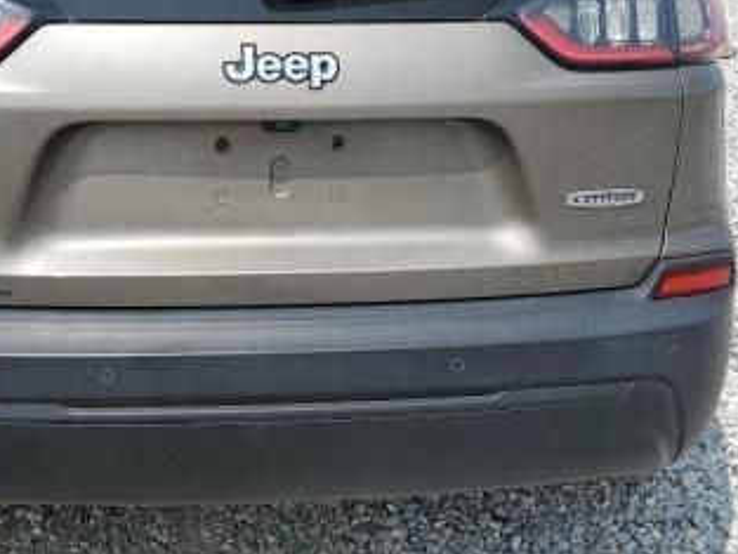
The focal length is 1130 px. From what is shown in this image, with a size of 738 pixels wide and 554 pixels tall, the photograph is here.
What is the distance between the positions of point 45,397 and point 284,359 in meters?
0.44

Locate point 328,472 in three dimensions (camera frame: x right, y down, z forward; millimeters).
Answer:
(-79, 371, 2191)

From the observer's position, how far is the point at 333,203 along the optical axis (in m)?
2.10

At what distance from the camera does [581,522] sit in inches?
122

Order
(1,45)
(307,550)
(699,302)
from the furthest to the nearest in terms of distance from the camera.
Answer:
(307,550), (699,302), (1,45)

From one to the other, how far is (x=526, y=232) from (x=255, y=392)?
590mm

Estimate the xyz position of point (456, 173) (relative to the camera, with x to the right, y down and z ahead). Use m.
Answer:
(0.16, -0.20, 2.13)

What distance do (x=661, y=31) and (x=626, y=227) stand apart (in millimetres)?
381

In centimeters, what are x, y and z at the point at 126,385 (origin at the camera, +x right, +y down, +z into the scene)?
(-44, 20, 204)

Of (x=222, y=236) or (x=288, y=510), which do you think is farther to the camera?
(x=288, y=510)

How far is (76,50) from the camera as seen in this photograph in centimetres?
194

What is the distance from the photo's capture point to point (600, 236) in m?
2.19

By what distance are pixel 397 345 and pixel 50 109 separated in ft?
2.50

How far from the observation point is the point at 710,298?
2.30 m

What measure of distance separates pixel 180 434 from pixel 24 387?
0.97 feet

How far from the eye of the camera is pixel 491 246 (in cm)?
215

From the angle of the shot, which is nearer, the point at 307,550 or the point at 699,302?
the point at 699,302

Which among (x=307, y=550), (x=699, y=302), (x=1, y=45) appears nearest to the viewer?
(x=1, y=45)

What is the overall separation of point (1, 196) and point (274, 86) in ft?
1.75

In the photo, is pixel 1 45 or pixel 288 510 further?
pixel 288 510

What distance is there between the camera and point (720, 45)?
229cm

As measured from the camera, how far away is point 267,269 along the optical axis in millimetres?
2080

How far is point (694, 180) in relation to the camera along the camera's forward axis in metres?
2.27
